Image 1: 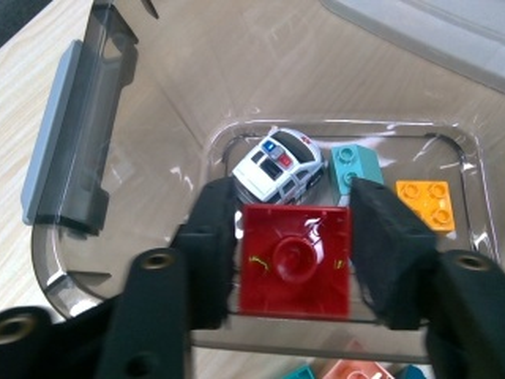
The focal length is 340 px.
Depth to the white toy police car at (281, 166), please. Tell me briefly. Roughly 8.1 in from the viewpoint.
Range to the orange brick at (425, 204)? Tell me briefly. 8.1 in.
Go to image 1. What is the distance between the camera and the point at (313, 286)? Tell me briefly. About 3.7 in from the camera.
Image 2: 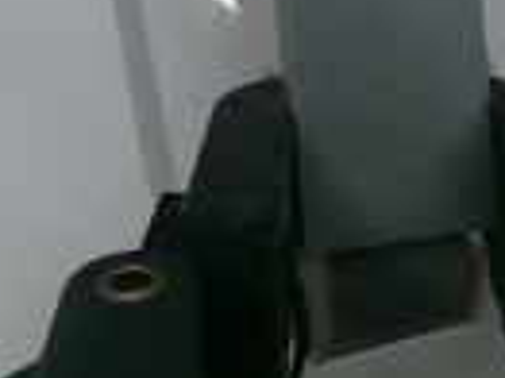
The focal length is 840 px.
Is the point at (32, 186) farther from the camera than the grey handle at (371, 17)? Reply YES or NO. YES
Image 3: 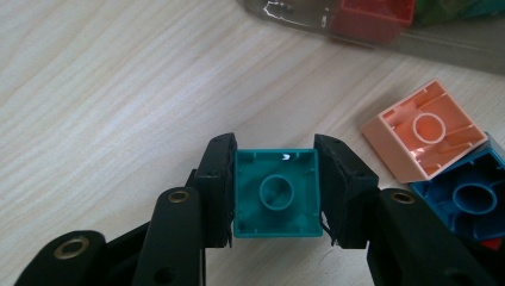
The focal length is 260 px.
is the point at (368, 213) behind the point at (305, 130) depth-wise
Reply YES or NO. NO
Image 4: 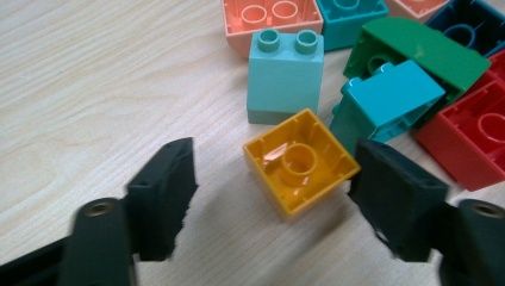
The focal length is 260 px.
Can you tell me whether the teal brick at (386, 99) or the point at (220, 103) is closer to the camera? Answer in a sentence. Pretty sure it's the teal brick at (386, 99).
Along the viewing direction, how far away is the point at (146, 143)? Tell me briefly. About 5.1 in.
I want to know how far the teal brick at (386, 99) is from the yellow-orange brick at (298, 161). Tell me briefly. approx 1.6 in
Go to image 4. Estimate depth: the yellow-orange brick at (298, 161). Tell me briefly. Approximately 3.7 in.
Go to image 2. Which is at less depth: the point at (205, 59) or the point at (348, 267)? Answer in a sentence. The point at (348, 267) is in front.
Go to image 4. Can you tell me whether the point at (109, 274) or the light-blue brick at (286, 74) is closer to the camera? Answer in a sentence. The point at (109, 274) is the nearer one.
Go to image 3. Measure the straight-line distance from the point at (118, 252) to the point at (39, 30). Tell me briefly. Roughly 5.8 in.
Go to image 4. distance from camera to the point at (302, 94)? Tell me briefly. Maybe 4.5 in.
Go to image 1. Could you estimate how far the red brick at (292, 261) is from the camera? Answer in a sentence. That's 3.7 in.
